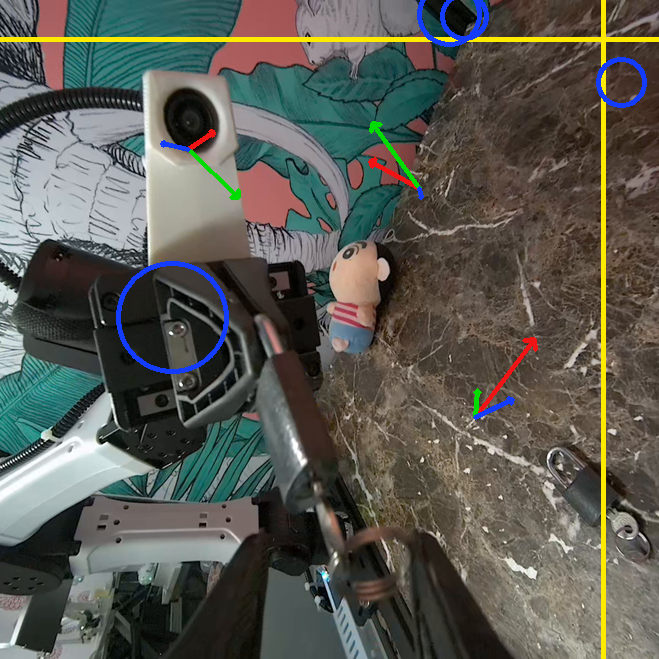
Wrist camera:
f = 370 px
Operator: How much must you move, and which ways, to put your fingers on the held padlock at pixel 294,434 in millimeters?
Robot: Left 8 mm, up 32 mm, forward 4 mm.
